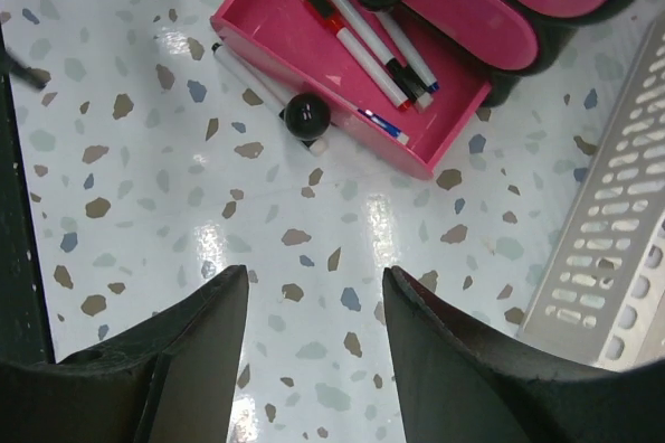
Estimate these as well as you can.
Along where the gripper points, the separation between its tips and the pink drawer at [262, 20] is 23.1 cm.
